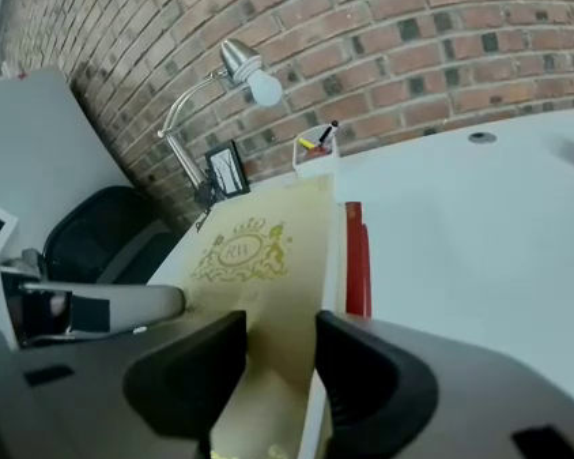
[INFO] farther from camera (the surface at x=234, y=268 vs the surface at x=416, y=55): the surface at x=416, y=55
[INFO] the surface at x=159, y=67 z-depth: 15.8 inches
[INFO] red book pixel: x=355, y=267
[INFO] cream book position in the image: x=257, y=252
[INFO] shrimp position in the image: not in the image
